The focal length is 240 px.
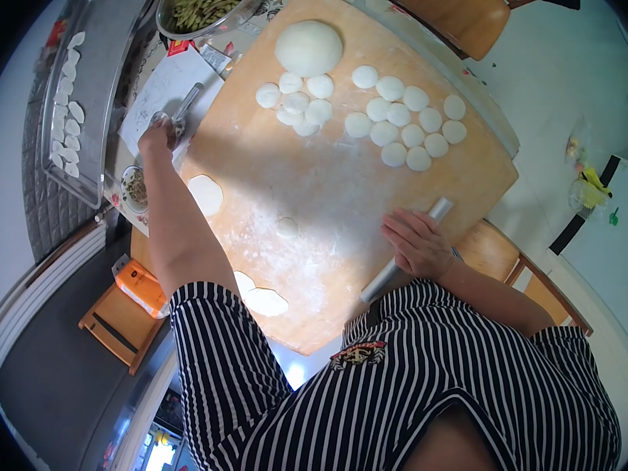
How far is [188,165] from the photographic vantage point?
0.42 m

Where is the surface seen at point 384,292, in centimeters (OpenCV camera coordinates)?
(14.3, 11.7, 46.9)

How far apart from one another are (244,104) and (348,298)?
43.8cm

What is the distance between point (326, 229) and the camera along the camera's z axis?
1.450 feet

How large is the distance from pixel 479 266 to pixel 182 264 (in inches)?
41.21

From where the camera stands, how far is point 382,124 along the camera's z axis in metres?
0.34

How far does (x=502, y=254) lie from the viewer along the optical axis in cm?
78.4

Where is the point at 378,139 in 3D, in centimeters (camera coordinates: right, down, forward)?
(10.1, -15.4, 35.4)

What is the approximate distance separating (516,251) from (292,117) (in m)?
1.06

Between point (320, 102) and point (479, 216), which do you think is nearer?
point (320, 102)

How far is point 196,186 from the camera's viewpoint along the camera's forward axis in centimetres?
43.3

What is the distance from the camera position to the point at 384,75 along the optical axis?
0.994ft

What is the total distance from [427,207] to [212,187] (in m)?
0.40

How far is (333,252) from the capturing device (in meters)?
0.46

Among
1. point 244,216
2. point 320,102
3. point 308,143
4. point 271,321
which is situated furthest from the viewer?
point 271,321

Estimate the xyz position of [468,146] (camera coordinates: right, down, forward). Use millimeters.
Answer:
(259, -155, 328)

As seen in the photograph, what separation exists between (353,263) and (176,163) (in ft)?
1.47

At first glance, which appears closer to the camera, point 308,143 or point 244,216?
point 308,143

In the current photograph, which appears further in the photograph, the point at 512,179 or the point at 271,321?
the point at 271,321

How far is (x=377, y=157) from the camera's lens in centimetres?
36.7

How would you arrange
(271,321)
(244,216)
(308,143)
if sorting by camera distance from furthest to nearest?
1. (271,321)
2. (244,216)
3. (308,143)

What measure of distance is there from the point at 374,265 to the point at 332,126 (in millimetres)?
277

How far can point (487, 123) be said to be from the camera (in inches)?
13.13
